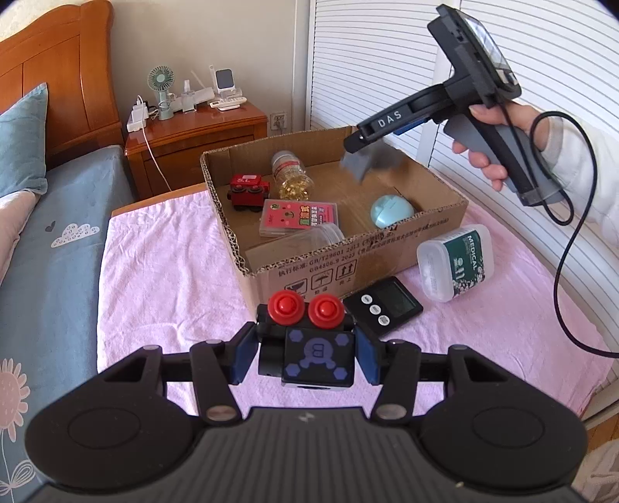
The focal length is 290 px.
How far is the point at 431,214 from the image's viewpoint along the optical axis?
259 millimetres

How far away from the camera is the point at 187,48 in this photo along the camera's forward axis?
866mm

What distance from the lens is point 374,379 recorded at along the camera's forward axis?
0.103m

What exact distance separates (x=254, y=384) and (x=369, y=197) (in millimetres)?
279

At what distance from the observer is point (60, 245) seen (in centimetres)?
44.8

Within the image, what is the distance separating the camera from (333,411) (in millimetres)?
60

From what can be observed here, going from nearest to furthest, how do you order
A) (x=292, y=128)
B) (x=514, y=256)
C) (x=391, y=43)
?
1. (x=514, y=256)
2. (x=391, y=43)
3. (x=292, y=128)

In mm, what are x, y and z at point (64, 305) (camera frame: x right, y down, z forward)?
(-406, 77, 353)

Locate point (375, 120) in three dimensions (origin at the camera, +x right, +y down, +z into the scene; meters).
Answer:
(0.055, -0.110, 0.206)

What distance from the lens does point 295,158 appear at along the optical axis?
374mm

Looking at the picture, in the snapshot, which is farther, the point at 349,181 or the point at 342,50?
the point at 342,50

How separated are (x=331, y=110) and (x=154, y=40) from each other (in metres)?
0.820

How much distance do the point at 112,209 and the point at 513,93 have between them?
0.761m

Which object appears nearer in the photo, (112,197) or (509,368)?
(509,368)

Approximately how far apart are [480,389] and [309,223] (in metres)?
0.276

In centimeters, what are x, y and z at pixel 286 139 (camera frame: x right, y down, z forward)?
(-3.0, -18.0, 40.8)

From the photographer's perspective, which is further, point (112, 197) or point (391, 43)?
point (391, 43)

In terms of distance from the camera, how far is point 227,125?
825 millimetres

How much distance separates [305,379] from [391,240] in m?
0.168

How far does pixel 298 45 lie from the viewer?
41.37 inches

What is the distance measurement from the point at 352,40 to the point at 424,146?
1.687 ft

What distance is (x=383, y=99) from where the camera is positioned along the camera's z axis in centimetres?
81.3

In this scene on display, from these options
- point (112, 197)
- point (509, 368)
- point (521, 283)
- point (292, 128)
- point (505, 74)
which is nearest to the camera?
point (505, 74)
